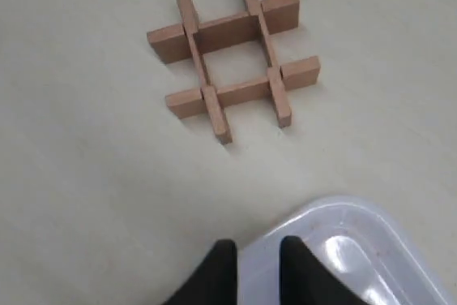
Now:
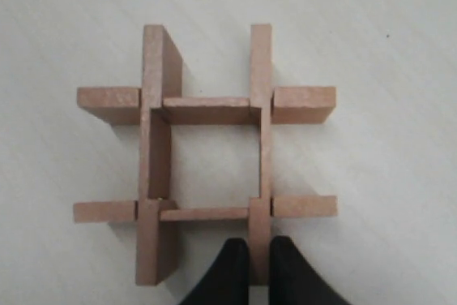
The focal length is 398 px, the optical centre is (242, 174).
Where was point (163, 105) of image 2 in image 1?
[198, 30]
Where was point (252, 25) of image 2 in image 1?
out of view
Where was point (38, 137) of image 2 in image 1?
[121, 77]
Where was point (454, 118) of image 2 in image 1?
[386, 14]
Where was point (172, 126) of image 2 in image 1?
[205, 55]
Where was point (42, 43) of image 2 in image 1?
[112, 19]
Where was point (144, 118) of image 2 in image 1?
[190, 40]
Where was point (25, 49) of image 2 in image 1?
[102, 24]
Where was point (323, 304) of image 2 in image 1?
on the gripper
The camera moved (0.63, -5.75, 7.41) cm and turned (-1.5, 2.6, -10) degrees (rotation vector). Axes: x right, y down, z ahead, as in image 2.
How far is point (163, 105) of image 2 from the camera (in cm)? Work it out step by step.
In image 1: (198, 30)
Lens distortion: small
Corrected for the turn = (198, 30) rotated by (1.5, -2.6, 10) degrees = (206, 10)
Disparity in y = 10 − 105 = -95 px
Pixels from centre = 10 − 174 = -164 px
Depth = (focal length × move down − pixels from centre × move ahead) / disparity = (398 × (-5.75) − (-164) × 7.41) / (-95) = (-2288.5 − (-1215.24)) / (-95) = -1073.26 / (-95) = 11.3 cm
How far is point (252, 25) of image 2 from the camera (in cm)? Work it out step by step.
In image 1: out of view, so can't triangulate
Depth by eye ≈ 12.0 cm
